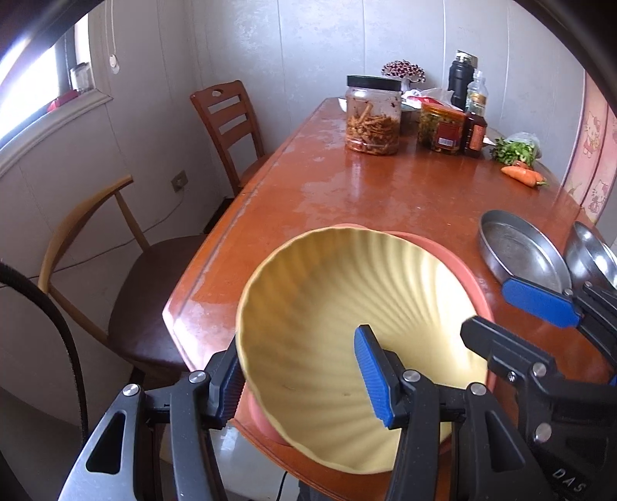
How far back from the lens is point [287, 164] in cm?
33.7
Is the camera more than 39 cm away from point [358, 209]? Return a boolean.
False
How far back from the lens is point [303, 177] in cm?
30.2
Which one is closer up, point [475, 126] or point [425, 392]?
point [425, 392]
Report the depth value at point [278, 263]. I need it in cm.
13.1
